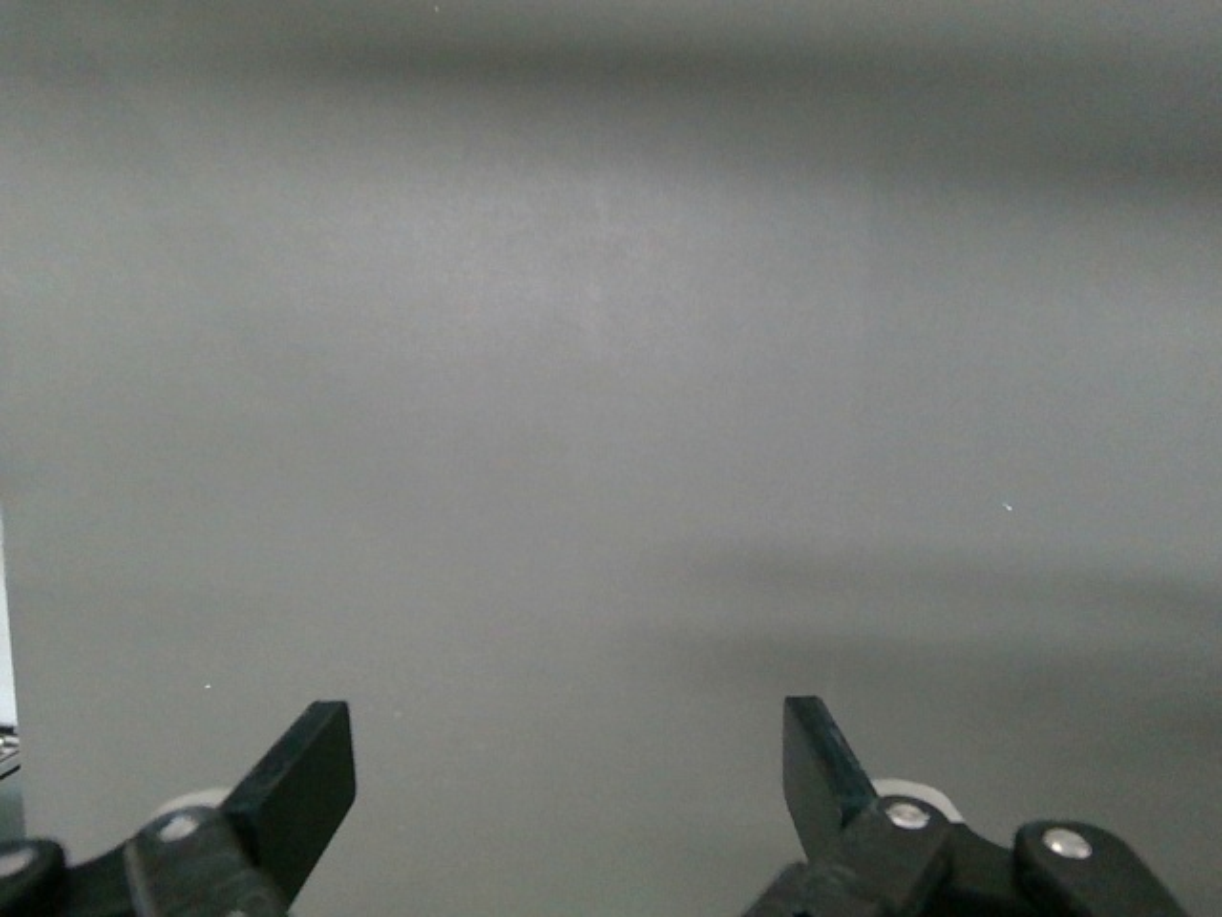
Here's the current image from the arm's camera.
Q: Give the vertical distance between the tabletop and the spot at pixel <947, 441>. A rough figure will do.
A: about 0 mm
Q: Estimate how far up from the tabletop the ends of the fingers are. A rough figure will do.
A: about 452 mm
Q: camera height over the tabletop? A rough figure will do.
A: about 604 mm
